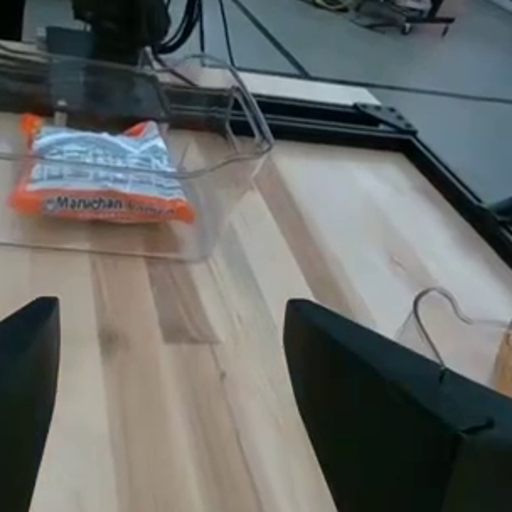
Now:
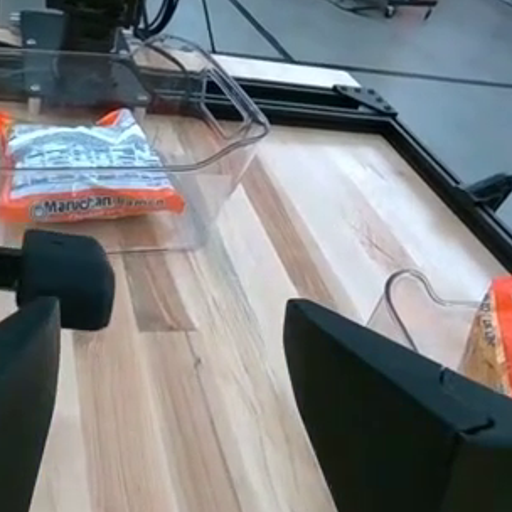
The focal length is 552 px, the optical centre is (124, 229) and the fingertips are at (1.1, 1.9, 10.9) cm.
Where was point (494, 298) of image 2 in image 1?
out of view
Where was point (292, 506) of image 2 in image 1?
out of view
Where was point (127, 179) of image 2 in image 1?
[140, 185]
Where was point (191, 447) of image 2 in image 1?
[217, 463]
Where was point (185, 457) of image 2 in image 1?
[212, 473]
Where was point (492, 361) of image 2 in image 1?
out of view
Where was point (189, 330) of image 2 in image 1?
[213, 344]
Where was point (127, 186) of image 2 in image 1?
[140, 191]
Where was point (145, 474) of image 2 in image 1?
[172, 488]
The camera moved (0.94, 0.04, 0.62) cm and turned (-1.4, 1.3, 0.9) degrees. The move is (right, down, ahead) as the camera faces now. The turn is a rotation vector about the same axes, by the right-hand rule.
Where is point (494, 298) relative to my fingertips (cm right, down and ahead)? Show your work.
Match in image 1: out of view, so can't triangulate
Depth ~ 25.9 cm
Right of the camera ~ 17.5 cm
Down from the camera ~ 3.3 cm
From the fingertips = (right, down, depth) - fingertips = (17.5, 3.3, 25.9) - (1.1, 1.9, 10.9) = (16.4, 1.4, 15.0) cm
If I closed now, would that point be between the fingertips? no
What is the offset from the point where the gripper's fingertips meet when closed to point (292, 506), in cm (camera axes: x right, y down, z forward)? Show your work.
Match in image 1: out of view, so can't triangulate
Depth ~ 29.1 cm
Right of the camera = (x - centre x) * depth / focal length = (292 - 124) * 29.1 / 552 = 8.9 cm
Down from the camera = (y - centre y) * depth / focal length = (506 - 229) * 29.1 / 552 = 14.6 cm
From the fingertips = (right, down, depth) - fingertips = (8.9, 14.6, 29.1) - (1.1, 1.9, 10.9) = (7.8, 12.7, 18.2) cm
If I closed now, would that point be between the fingertips? no
